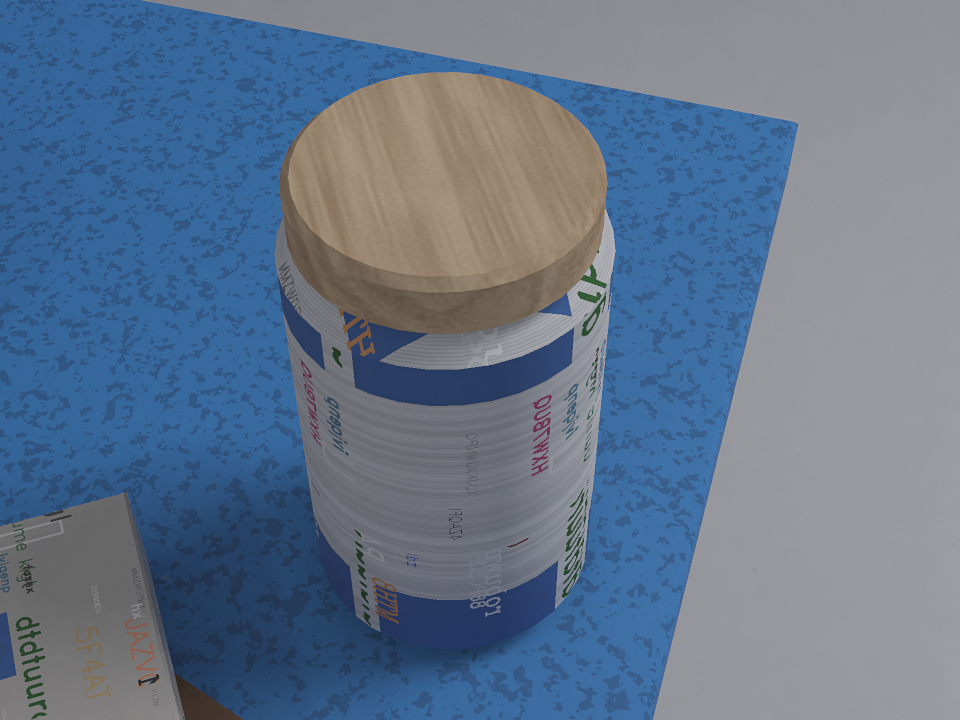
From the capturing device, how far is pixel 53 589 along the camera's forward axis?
1.088 feet

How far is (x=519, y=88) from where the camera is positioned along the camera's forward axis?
296 mm

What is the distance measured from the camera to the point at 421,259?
0.263 m

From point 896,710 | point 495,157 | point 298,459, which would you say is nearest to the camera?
point 495,157

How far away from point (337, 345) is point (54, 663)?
106 mm

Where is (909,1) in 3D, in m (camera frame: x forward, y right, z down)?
(1.562, 0.465, -0.388)

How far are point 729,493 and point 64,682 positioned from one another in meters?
0.862

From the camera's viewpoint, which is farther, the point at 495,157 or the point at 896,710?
the point at 896,710

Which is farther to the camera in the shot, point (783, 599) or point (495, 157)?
point (783, 599)

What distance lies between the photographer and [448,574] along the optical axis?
0.324 m

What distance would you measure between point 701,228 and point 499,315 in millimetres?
202

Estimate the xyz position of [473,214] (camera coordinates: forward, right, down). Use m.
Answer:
(0.271, -0.001, -0.027)

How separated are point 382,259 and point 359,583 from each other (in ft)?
0.348

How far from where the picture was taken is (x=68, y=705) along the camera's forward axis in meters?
0.312

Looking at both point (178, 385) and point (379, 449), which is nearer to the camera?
point (379, 449)

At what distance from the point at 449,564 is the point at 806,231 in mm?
1061

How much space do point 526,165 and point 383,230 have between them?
0.107 feet

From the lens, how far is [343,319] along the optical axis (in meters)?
0.276

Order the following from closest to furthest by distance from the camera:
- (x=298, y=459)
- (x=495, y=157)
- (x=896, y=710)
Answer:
(x=495, y=157), (x=298, y=459), (x=896, y=710)

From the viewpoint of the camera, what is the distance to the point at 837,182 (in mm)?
1369

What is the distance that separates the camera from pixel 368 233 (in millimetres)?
268

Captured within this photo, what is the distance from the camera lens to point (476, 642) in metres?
0.348

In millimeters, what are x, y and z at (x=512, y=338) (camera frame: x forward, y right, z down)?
(273, 6, -4)
